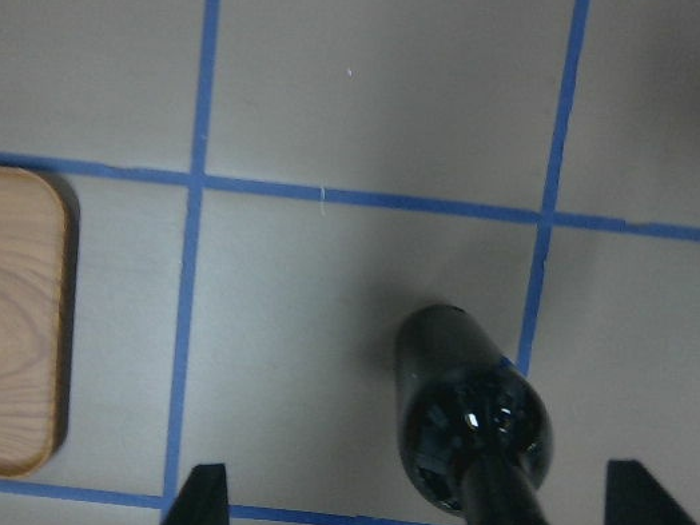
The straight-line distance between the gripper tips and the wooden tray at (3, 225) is 38.4 cm.
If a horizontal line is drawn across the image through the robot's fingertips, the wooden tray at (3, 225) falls above it.
